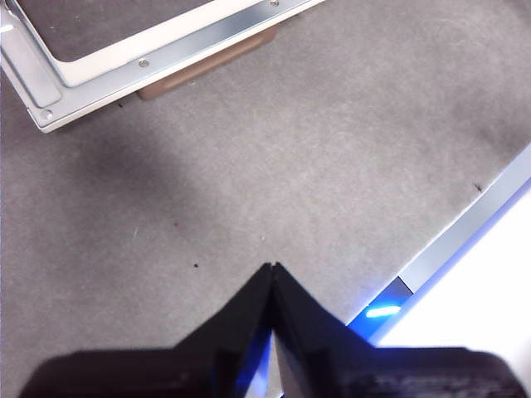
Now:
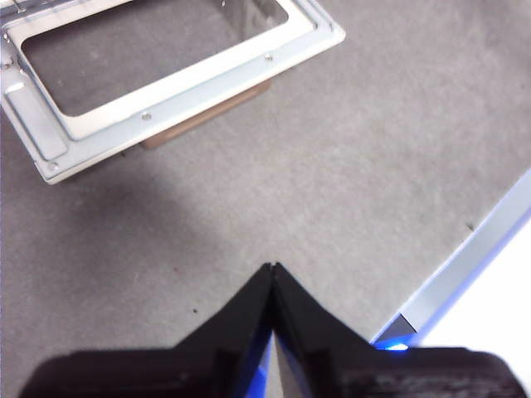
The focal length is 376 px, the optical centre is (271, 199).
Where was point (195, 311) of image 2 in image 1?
[195, 265]
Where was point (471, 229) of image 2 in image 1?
[479, 190]
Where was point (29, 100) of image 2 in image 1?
[21, 44]
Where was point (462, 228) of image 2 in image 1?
[470, 189]
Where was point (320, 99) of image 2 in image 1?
[328, 52]
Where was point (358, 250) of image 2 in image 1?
[362, 209]
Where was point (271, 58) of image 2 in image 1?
[277, 3]
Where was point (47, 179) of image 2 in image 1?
[41, 127]
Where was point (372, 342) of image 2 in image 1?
[373, 299]
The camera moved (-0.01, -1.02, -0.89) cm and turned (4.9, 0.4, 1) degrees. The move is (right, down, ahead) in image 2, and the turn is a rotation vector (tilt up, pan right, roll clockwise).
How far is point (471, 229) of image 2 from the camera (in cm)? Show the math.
In image 1: (479, 190)
Lens distortion: small
Corrected for the turn = (479, 190) rotated by (-4.9, -0.4, -1) degrees = (476, 219)
Shift in y = 219 - 229 = -10 px
Pixels from centre = 219 - 199 = 20 px
Depth = (focal length * move down - pixels from centre * move ahead) / shift = (376 * (-1.02) - 20 * (-0.89)) / (-10) = (-383.52 - (-17.8)) / (-10) = -365.72 / (-10) = 36.6 cm
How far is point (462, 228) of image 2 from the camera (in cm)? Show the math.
In image 1: (470, 189)
Lens distortion: small
Corrected for the turn = (470, 189) rotated by (-4.9, -0.4, -1) degrees = (467, 218)
Shift in y = 218 - 228 = -10 px
Pixels from centre = 218 - 199 = 19 px
Depth = (focal length * move down - pixels from centre * move ahead) / shift = (376 * (-1.02) - 19 * (-0.89)) / (-10) = (-383.52 - (-16.91)) / (-10) = -366.61 / (-10) = 36.7 cm
